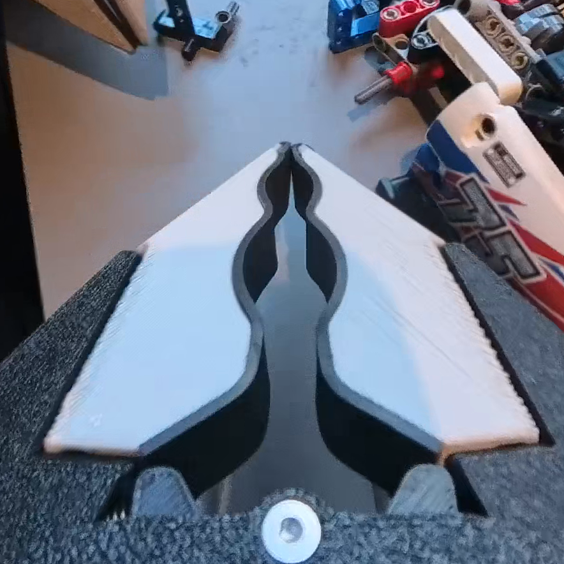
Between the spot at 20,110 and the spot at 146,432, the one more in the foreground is the spot at 146,432.
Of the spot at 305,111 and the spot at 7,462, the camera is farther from the spot at 305,111.
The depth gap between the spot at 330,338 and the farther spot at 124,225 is 10.3 centimeters.
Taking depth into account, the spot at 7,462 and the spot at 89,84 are 17.6 centimeters apart.
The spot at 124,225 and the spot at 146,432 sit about 12.7 centimeters from each other.
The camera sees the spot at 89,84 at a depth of 20.2 centimeters.
